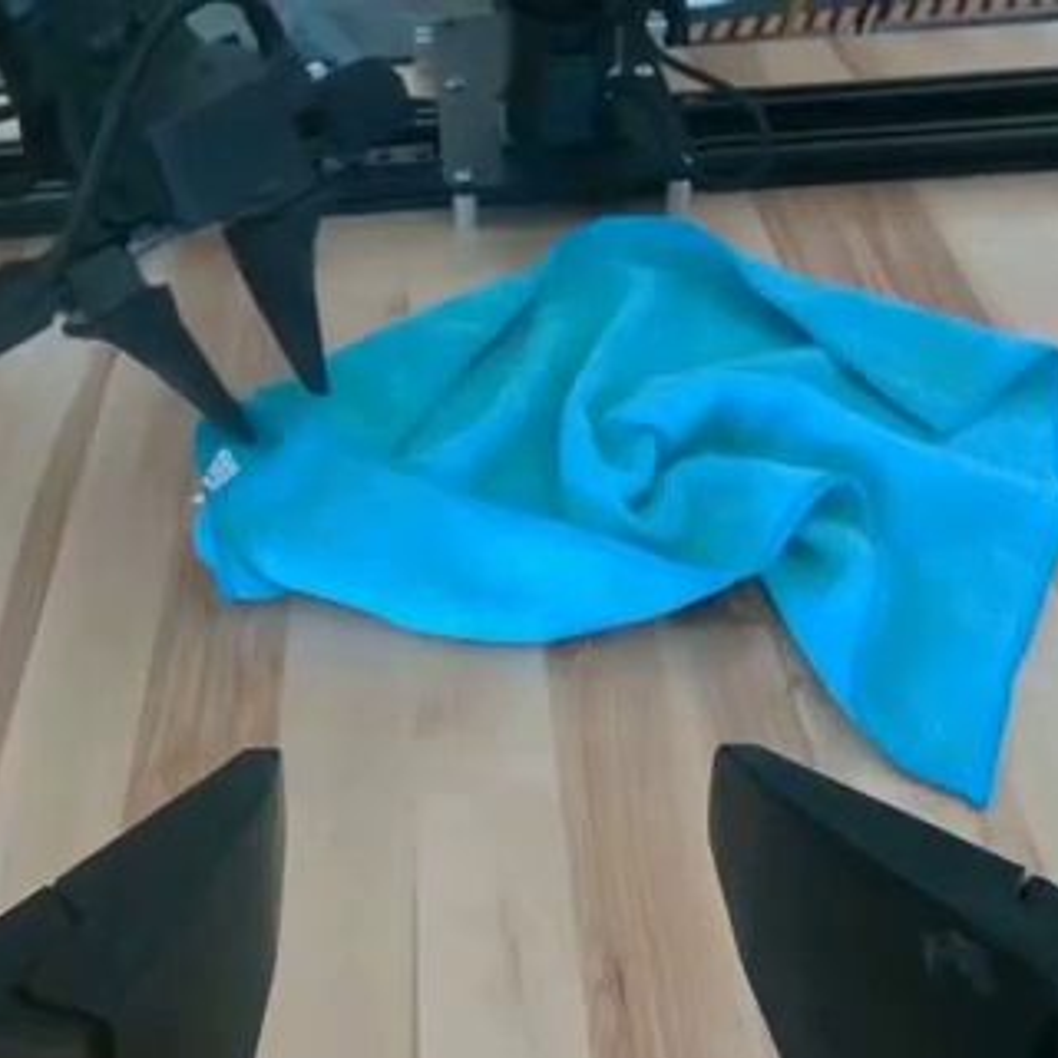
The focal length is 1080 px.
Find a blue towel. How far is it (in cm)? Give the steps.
Pixel: (666, 424)
Opposite edges: (330, 375), (1054, 574)
Apparent size = √((1054 − 330)² + (574 − 375)²) = 751 px
Real size ≈ 27.3 cm
Distance from the camera = focal length × real size ÷ apparent size = 1080 × 27.3 ÷ 751 = 39.3 cm
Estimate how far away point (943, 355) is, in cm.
42.4
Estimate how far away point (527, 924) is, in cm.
29.7
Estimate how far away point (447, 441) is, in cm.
42.0
